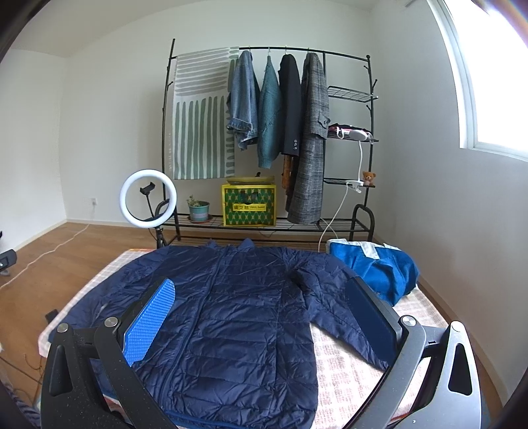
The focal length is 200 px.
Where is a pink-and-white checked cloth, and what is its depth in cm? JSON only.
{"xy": [350, 373], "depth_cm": 28.8}
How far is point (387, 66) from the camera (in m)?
1.156
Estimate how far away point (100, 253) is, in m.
1.297
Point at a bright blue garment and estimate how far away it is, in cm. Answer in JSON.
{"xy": [379, 271], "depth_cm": 53.8}
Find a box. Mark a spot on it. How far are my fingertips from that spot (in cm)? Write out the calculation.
Where the fingertips would meet: at (261, 275), depth ≈ 12.9 cm
Box: at (248, 205), depth ≈ 124.5 cm
Ahead = object depth - fingertip depth = 124.5 - 12.9 = 111.6 cm
Right of the fingertips ≈ -7.0 cm
Down from the fingertips ≈ -12.5 cm
Total distance = sqrt(ahead^2 + right^2 + down^2) = sqrt(111.6^2 + (-7.0)^2 + (-12.5)^2) = 112.5 cm
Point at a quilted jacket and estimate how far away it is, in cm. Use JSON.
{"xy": [230, 317], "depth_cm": 44.1}
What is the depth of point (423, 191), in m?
1.039
